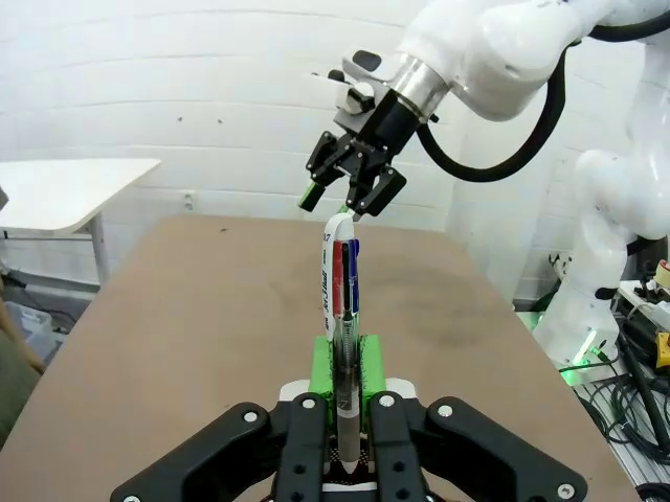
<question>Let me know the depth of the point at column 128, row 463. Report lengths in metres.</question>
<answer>0.241 metres</answer>
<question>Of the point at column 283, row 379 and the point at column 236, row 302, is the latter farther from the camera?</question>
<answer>yep</answer>
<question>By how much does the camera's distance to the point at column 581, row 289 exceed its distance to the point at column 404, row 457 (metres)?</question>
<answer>0.483 metres</answer>
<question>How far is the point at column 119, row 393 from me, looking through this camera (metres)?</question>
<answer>0.304 metres</answer>
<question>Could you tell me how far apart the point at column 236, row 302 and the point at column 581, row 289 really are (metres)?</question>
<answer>0.565 metres</answer>
